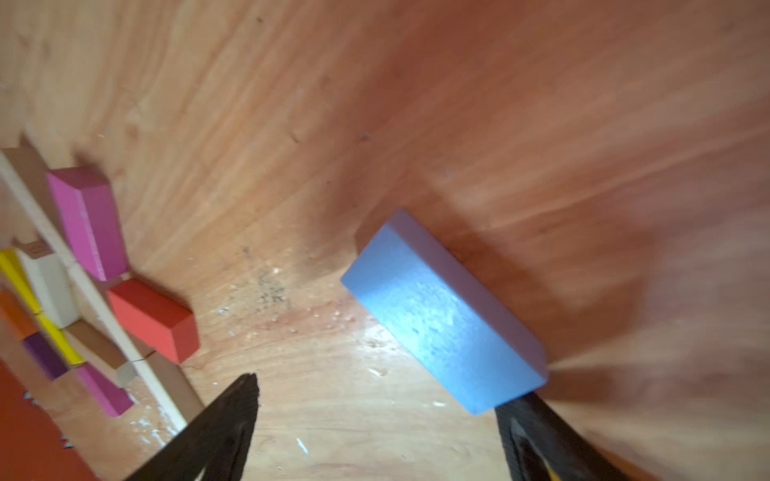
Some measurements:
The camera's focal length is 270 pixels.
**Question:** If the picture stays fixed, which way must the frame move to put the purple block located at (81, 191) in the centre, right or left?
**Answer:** left

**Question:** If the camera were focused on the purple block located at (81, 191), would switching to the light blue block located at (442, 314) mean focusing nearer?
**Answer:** yes

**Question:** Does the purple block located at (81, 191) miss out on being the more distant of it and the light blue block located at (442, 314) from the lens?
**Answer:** no

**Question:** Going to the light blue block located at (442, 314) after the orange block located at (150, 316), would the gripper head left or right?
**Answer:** right

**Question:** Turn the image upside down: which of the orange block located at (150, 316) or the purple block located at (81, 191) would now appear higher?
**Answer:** the orange block

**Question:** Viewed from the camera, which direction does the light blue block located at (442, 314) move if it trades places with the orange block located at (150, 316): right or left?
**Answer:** left

